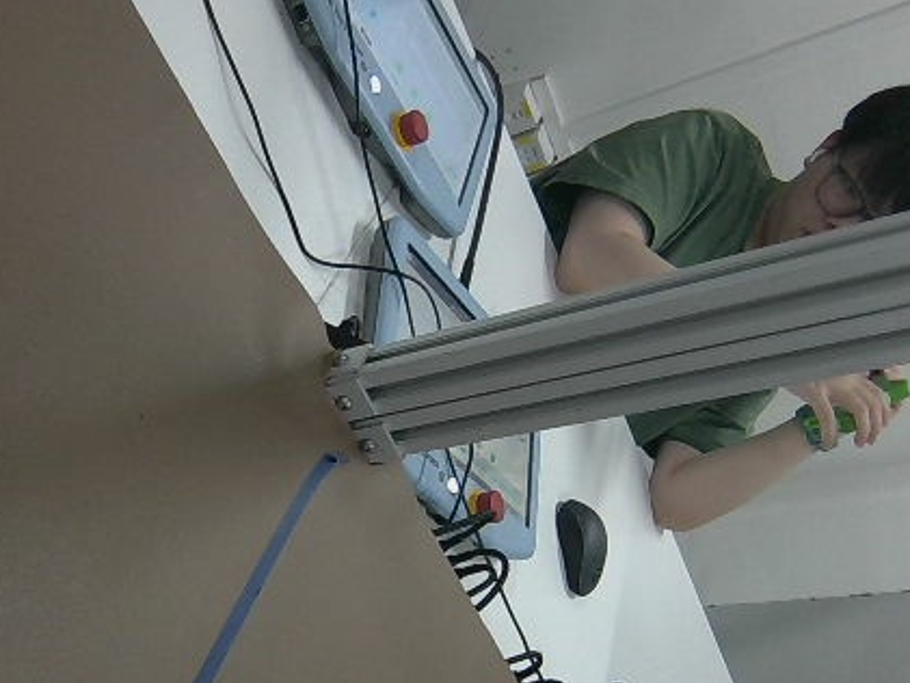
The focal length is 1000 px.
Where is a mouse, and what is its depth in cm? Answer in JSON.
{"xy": [580, 524], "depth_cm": 111.8}
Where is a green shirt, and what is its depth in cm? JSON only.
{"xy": [690, 167], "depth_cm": 126.1}
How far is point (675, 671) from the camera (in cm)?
140.7
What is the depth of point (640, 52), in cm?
223.8
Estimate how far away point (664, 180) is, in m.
1.238
